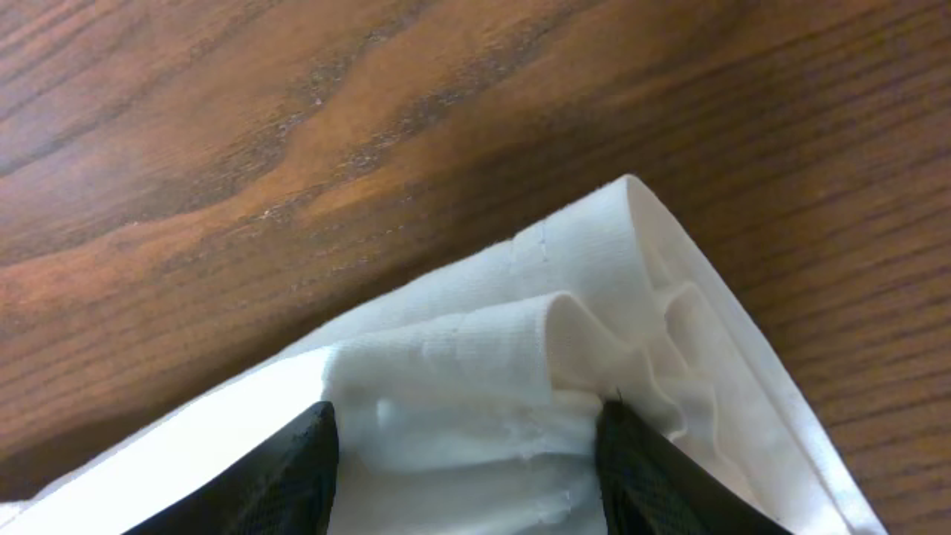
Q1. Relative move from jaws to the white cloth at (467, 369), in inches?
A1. 0.0 inches to the left, 0.6 inches up and 0.1 inches forward, relative to the hand.

